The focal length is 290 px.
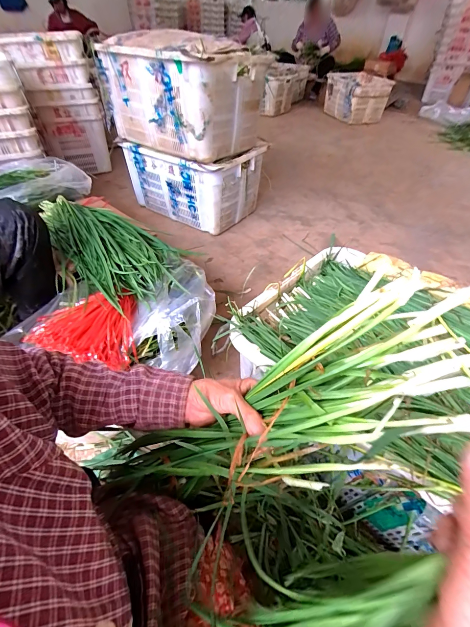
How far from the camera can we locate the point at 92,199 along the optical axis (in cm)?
118.0

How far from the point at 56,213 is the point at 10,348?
83.8cm

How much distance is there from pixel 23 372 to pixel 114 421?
117mm

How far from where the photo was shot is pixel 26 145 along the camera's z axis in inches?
49.06

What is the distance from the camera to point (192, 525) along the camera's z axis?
1.252 ft

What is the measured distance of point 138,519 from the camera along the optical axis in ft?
1.134

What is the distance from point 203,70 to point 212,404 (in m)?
1.069

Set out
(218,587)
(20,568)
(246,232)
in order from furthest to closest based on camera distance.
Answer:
(246,232) > (218,587) > (20,568)

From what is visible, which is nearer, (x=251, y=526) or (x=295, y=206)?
(x=251, y=526)

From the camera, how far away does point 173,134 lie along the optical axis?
1138 mm

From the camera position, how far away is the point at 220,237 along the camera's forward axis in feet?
5.040

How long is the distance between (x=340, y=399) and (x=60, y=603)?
252mm

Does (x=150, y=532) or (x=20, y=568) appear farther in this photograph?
(x=150, y=532)

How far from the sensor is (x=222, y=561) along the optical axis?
38.1cm

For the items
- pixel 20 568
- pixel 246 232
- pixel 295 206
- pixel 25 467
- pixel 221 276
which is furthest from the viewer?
pixel 295 206

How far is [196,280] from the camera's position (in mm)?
909

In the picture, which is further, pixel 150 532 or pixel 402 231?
pixel 402 231

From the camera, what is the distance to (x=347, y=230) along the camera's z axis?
5.343ft

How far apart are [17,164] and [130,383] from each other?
50.55 inches

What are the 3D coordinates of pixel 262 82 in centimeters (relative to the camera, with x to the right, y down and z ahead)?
(11.2, -95.2, 121.1)

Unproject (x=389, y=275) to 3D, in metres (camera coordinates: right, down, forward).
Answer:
(0.401, -0.099, 0.762)

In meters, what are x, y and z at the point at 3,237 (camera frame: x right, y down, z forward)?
(-0.532, -0.175, 0.675)

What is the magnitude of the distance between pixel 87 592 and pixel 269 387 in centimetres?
21.9
